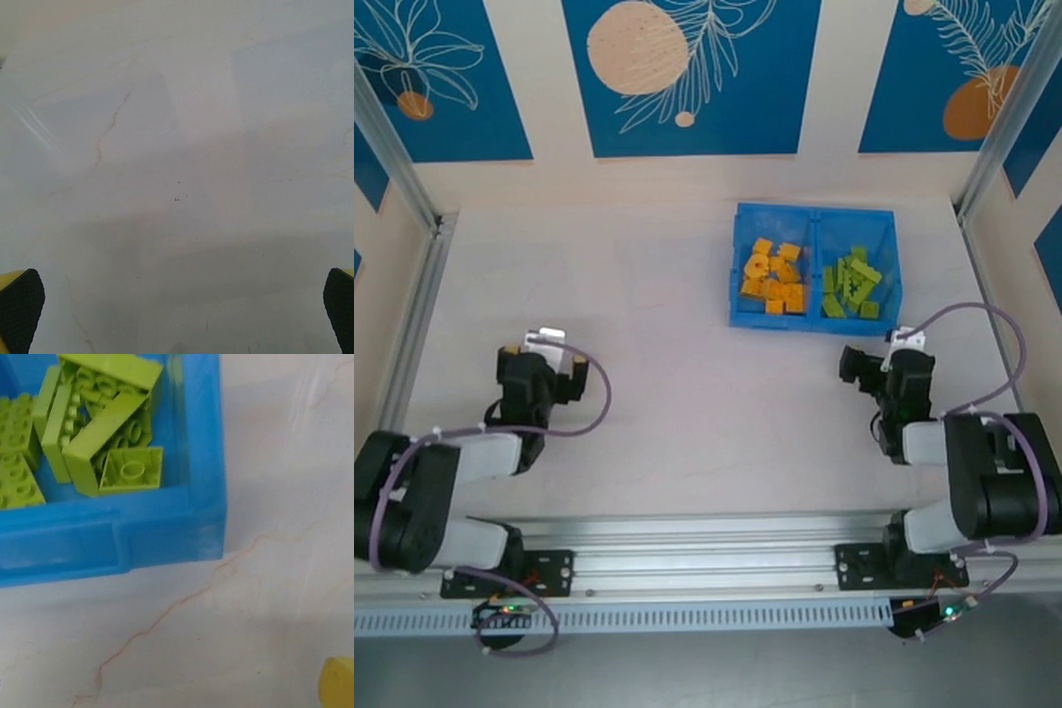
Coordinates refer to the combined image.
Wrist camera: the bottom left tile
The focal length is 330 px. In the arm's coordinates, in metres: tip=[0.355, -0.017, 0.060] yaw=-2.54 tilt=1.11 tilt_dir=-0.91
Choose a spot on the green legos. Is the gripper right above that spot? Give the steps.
Green legos: pixel (94, 428)
Where the gripper would land: (168, 707)
Gap right in the image ≈ -0.038 m
Gap up in the image ≈ 0.141 m
Image right, in the arm's axes = (cos(yaw), sin(yaw)) = (cos(-2.54), sin(-2.54)) = (-0.824, -0.566)
Image up, in the arm's axes = (-sin(yaw), cos(yaw)) = (0.566, -0.824)
Move = gap right * image right + gap up * image up = -0.038 * (-0.824, -0.566) + 0.141 * (0.566, -0.824) = (0.111, -0.095) m
New position = tip + move = (0.355, -0.017) + (0.111, -0.095) = (0.466, -0.112) m
Length of the move = sqrt(0.111^2 + (-0.095)^2) = 0.146 m
Lined up (within 0.02 m)? 0.146 >= 0.02, so no
